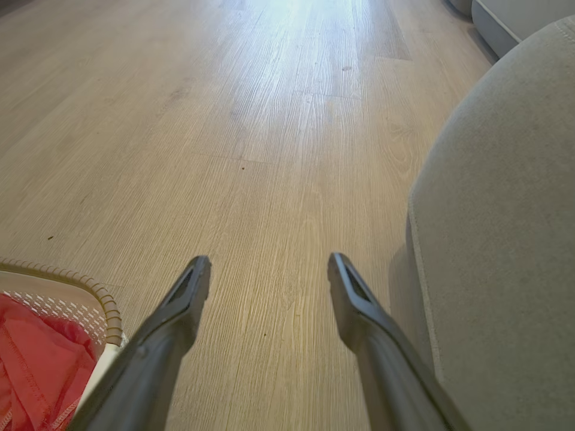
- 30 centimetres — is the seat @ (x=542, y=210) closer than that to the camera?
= yep
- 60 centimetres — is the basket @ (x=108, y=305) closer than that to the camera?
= yep
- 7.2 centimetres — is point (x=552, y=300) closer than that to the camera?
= nope
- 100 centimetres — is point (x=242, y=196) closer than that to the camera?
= yep
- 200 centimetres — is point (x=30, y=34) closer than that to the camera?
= yep
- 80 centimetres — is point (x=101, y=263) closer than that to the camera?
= yep
